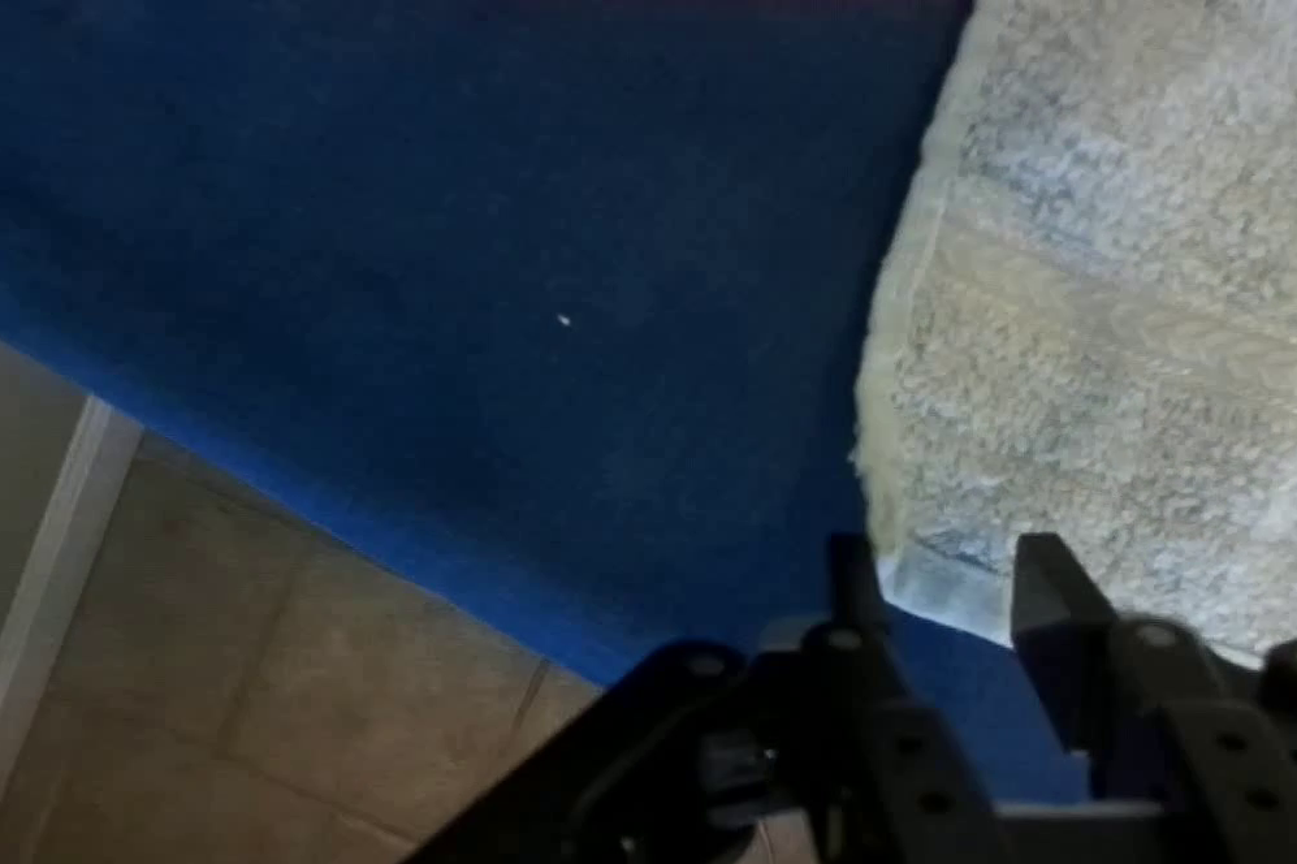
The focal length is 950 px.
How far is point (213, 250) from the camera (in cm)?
17.0
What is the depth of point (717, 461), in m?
0.177
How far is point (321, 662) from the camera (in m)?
1.096
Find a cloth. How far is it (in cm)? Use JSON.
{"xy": [448, 245], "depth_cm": 17.1}
